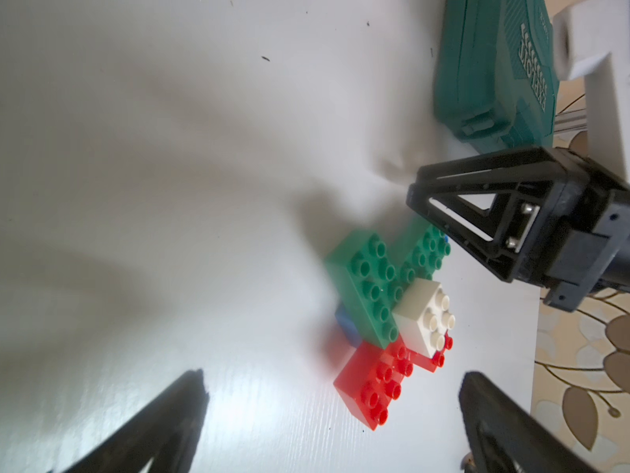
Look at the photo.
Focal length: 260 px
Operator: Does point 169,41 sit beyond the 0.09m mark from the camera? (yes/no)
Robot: Yes
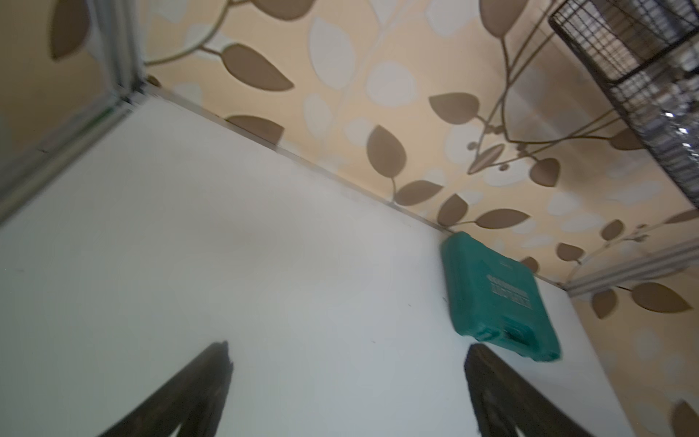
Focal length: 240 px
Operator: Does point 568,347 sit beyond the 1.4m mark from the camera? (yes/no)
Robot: No
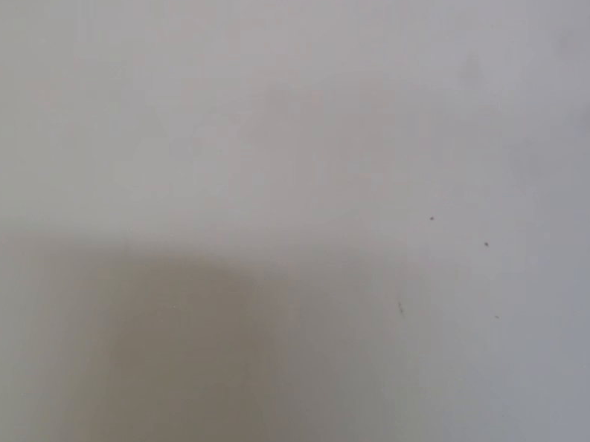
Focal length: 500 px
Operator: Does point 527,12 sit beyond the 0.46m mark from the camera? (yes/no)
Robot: No
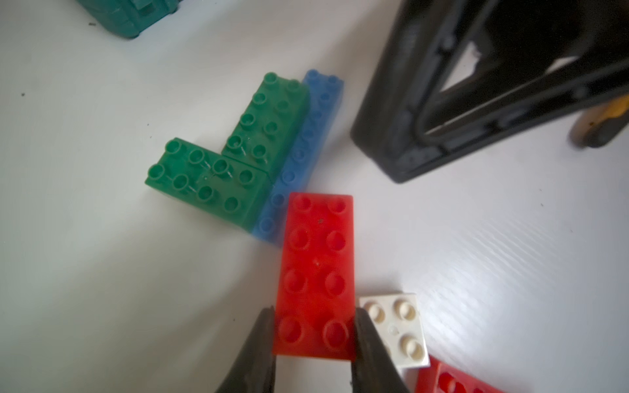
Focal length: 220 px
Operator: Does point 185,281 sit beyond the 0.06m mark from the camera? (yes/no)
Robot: Yes
